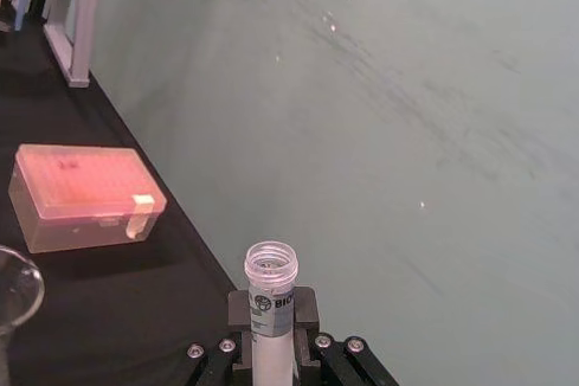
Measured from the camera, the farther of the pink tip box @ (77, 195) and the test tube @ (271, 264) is the pink tip box.
